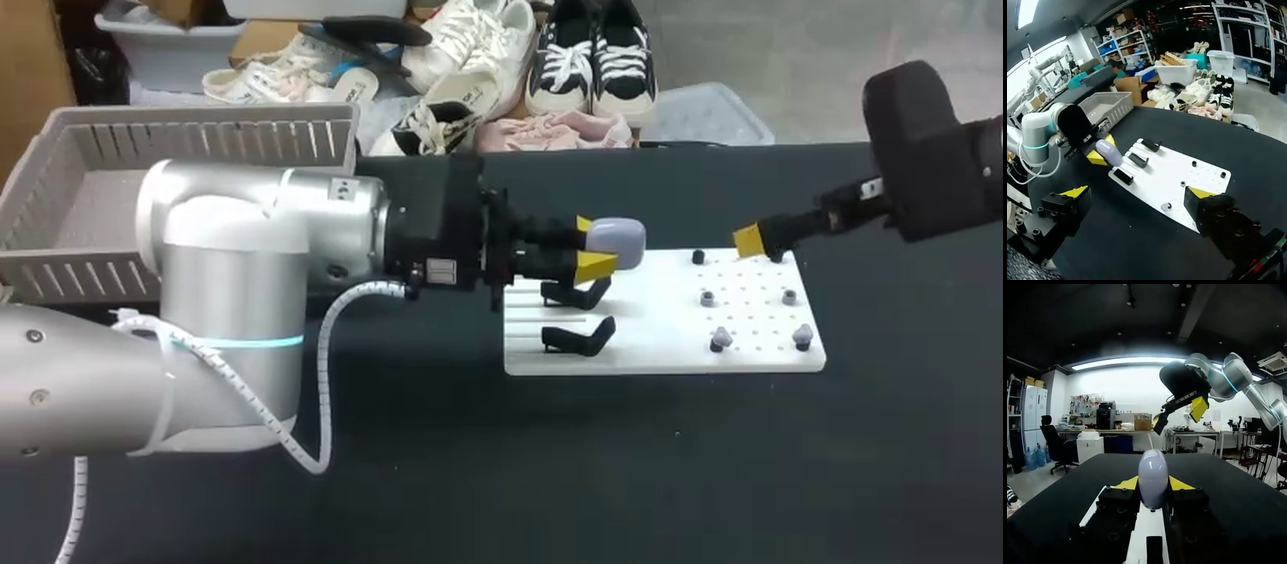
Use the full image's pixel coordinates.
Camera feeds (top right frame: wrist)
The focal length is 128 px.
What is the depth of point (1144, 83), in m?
1.977
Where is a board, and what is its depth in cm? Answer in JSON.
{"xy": [1177, 177], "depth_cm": 28.9}
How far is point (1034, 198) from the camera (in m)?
0.385
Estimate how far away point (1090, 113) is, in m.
0.743
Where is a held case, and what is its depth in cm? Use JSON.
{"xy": [1107, 151], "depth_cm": 20.0}
